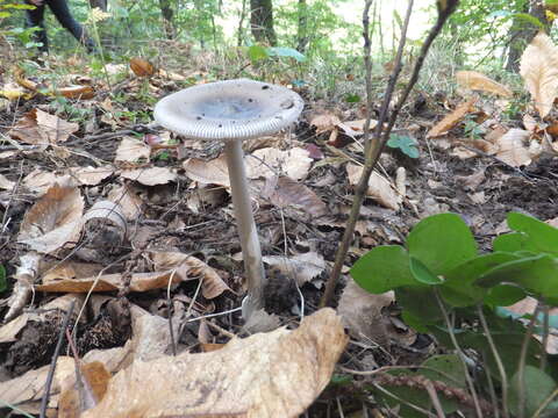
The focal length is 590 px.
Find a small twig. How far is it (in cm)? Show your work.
Pixel: (171, 312)
Endpoints: (172, 271), (172, 354)
Span in the image = 354 - 271 = 83 px
Real span ≈ 4.5 cm
Depth = focal length · real span / span in the image = 590 · 4.5 / 83 = 32.0 cm
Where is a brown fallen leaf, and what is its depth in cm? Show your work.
Pixel: (191, 271)
Endpoints: (152, 252), (231, 290)
Span in the image = √((231 - 152)² + (290 - 252)²) = 88 px
Real span ≈ 5.0 cm
Depth = focal length · real span / span in the image = 590 · 5.0 / 88 = 33.5 cm
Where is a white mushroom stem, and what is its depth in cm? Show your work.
Pixel: (245, 228)
Endpoints: (234, 139), (257, 309)
Span in the image = √((257 - 234)² + (309 - 139)²) = 172 px
Real span ≈ 9.2 cm
Depth = focal length · real span / span in the image = 590 · 9.2 / 172 = 31.6 cm
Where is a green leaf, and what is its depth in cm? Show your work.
Pixel: (467, 279)
Endpoints: (444, 300), (510, 253)
Span in the image = √((510 - 444)² + (300 - 253)²) = 81 px
Real span ≈ 3.2 cm
Depth = focal length · real span / span in the image = 590 · 3.2 / 81 = 23.3 cm
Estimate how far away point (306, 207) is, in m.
0.400
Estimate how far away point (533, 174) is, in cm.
45.4
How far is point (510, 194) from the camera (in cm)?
42.7
